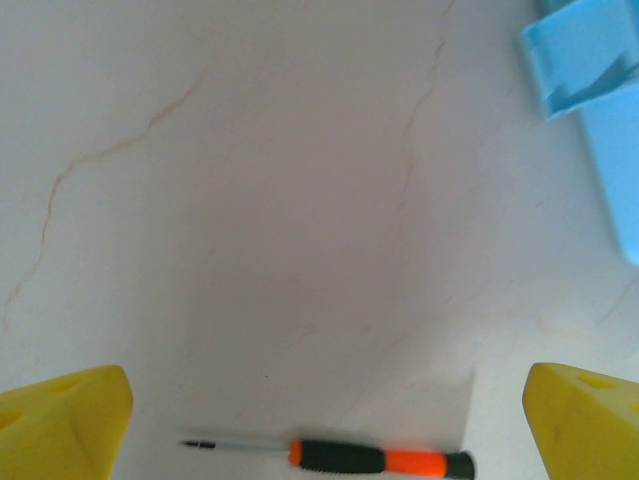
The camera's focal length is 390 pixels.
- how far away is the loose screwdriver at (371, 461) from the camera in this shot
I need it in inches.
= 7.4
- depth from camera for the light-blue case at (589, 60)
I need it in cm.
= 18.3
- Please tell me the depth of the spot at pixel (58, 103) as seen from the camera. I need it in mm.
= 159
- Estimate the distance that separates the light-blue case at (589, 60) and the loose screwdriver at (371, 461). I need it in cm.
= 21.7
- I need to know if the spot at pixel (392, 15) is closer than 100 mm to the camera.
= No.
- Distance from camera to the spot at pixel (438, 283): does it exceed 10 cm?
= Yes.
